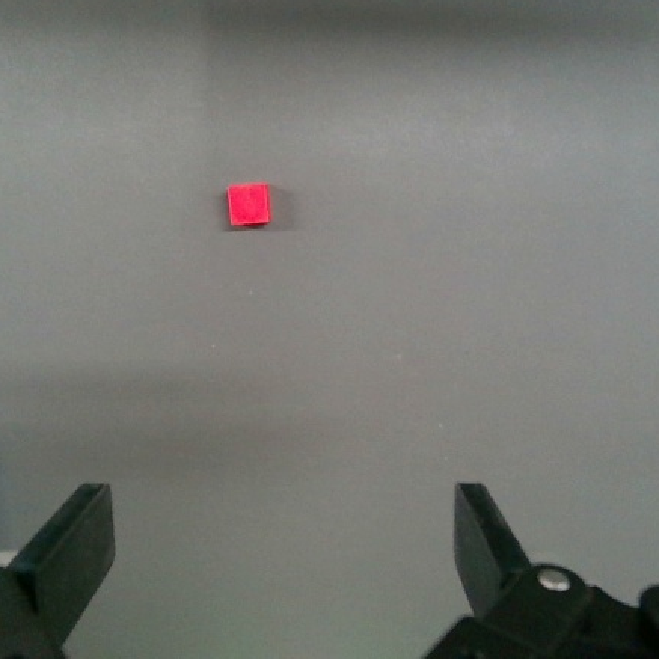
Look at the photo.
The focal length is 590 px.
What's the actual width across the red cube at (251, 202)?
4.3 centimetres.
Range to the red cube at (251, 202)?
56.6 centimetres.
